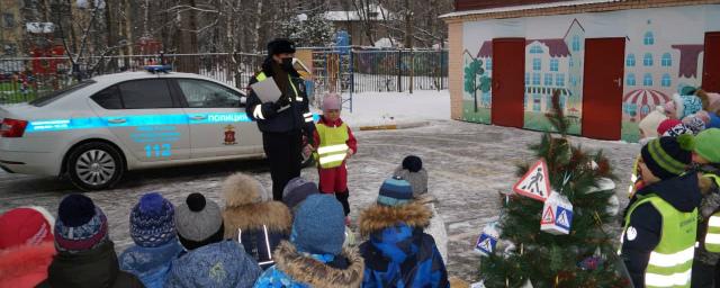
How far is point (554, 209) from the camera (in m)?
2.752
